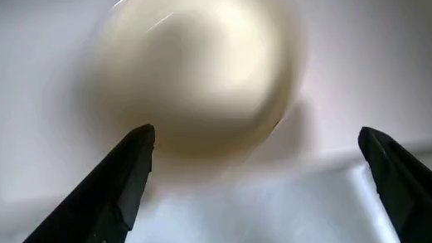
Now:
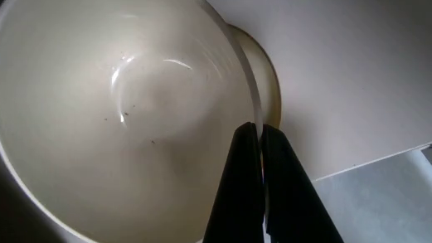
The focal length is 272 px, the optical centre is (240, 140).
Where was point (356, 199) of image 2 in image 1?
[299, 200]
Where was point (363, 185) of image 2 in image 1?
[308, 188]
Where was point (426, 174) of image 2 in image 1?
[362, 187]
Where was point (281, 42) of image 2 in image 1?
[309, 10]
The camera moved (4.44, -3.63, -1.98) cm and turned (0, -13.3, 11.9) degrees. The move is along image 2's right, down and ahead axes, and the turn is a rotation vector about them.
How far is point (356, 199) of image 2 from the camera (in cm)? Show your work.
Same point in image 1: (299, 200)
Lens distortion: small
Corrected for the turn = (299, 200) rotated by (0, 13.3, -11.9) degrees = (382, 184)
Shift in x = 382 − 356 = 26 px
Pixels from centre = 382 − 240 = 142 px
Depth = (focal length × move right − pixels from centre × move ahead) ÷ shift = (272 × 4.44 − 142 × (-1.98)) ÷ 26 = (1207.68 − (-281.16)) ÷ 26 = 1488.84 ÷ 26 = 57.3 cm
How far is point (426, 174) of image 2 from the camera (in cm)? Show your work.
Same point in image 1: (362, 187)
Lens distortion: small
Corrected for the turn = (362, 187) rotated by (0, 13.3, -11.9) degrees = (457, 157)
Shift in x = 457 − 426 = 31 px
Pixels from centre = 457 − 240 = 217 px
Depth = (focal length × move right − pixels from centre × move ahead) ÷ shift = (272 × 4.44 − 217 × (-1.98)) ÷ 31 = (1207.68 − (-429.66)) ÷ 31 = 1637.34 ÷ 31 = 52.8 cm
